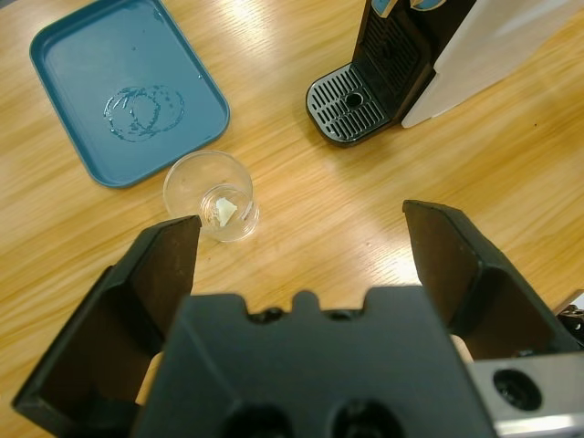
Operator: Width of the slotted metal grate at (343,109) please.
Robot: 7.2 centimetres
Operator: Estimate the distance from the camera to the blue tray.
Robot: 31.7 centimetres
